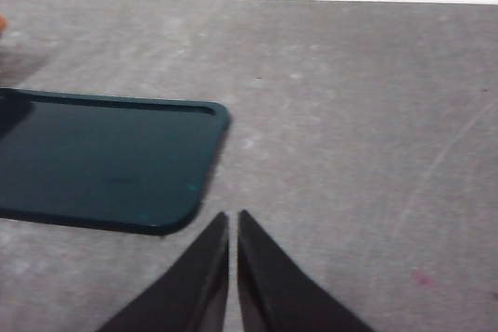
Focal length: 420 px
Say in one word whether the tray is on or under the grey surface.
on

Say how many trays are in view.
one tray

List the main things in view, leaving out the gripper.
dark green tray, mottled grey surface, small orange thing at the edge

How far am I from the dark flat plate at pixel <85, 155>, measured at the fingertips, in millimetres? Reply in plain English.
Straight-line range from the fingertips to the dark flat plate at pixel <85, 155>: 253 mm.

